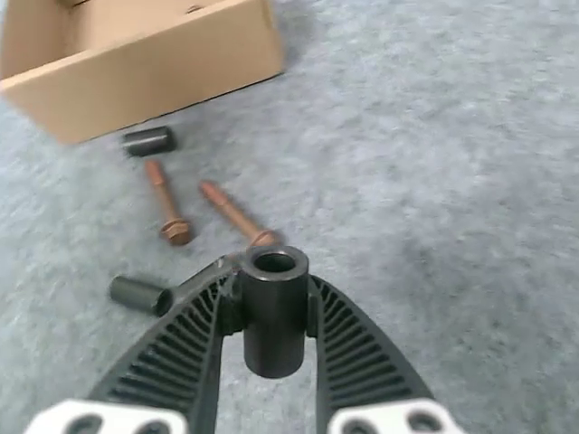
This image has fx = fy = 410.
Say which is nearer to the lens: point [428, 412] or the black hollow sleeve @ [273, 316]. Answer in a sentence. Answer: Of the black hollow sleeve @ [273, 316] and point [428, 412], the one nearer the lens is point [428, 412].
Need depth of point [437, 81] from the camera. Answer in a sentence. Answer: From where the picture was taken, point [437, 81] is about 28.6 centimetres away.
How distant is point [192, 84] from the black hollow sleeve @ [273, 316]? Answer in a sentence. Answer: In the real scene, the black hollow sleeve @ [273, 316] and point [192, 84] are separated by 23.3 centimetres, point to point.
